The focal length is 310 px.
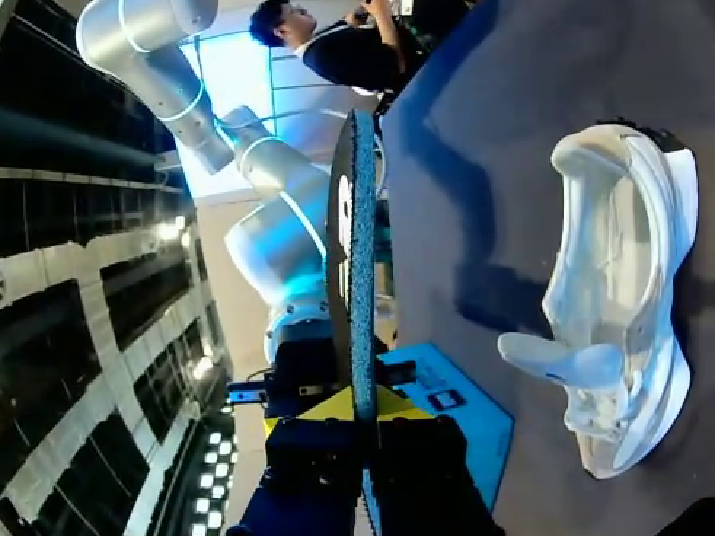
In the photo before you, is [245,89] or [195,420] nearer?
[245,89]

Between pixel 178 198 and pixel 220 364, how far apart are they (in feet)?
11.661

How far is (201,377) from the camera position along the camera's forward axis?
18.194 ft

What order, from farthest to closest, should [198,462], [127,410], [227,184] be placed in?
[198,462] → [127,410] → [227,184]

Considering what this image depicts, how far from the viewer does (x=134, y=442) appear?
10.274 ft

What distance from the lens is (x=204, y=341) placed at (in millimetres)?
5753

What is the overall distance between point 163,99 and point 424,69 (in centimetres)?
51.8

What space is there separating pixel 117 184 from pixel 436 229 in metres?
5.043

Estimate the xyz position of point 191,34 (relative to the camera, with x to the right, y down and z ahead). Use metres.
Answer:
(-0.205, -0.283, 0.252)

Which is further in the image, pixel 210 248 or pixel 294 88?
pixel 210 248

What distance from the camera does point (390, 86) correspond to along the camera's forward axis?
44.07 inches

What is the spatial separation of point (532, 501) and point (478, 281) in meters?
0.379

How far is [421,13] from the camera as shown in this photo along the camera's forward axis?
85.3 cm

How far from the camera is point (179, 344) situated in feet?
16.602

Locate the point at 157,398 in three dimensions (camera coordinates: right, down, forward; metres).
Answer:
(-3.379, 2.180, 4.057)

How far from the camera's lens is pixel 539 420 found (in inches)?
12.68

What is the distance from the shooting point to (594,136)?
126 millimetres

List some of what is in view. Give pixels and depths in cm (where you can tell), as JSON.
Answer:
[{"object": "insole", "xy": [356, 276], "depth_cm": 8.3}, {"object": "shoe", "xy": [616, 292]}]
